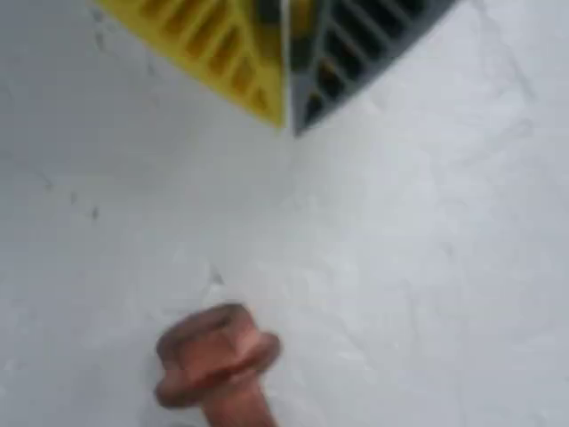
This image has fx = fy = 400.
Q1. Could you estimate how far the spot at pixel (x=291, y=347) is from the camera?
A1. 14.7 centimetres

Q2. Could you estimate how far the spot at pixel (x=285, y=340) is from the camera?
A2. 14.7 centimetres

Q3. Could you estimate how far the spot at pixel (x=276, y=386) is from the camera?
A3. 14.5 centimetres

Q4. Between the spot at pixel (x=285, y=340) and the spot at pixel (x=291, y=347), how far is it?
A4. 0.3 centimetres

